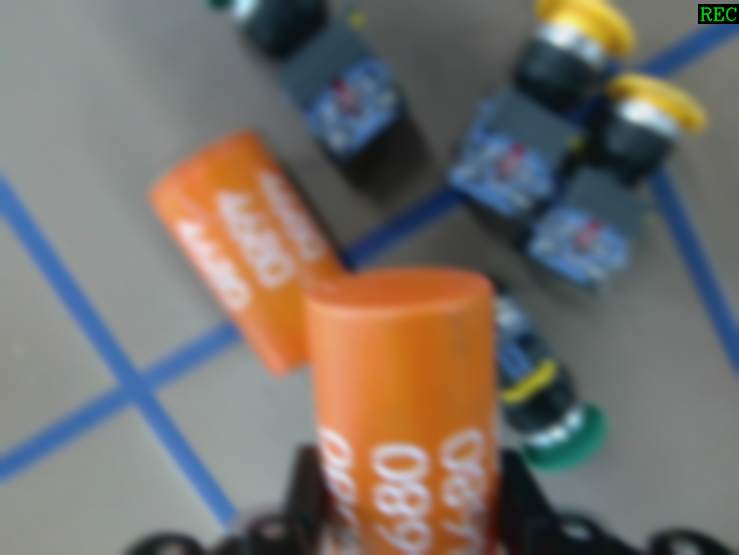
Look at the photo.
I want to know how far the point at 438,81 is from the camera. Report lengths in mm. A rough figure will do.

214 mm

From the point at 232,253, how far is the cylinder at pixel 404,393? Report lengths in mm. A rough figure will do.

91 mm

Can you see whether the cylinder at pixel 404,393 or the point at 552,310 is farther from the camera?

the point at 552,310

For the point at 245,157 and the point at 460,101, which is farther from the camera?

the point at 460,101

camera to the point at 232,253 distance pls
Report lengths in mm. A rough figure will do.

178 mm

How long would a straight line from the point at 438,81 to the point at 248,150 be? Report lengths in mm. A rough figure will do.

83 mm

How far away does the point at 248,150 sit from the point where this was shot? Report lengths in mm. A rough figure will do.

182 mm

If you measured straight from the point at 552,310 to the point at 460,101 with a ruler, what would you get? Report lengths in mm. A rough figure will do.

98 mm

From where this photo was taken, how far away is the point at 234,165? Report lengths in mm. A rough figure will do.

178 mm

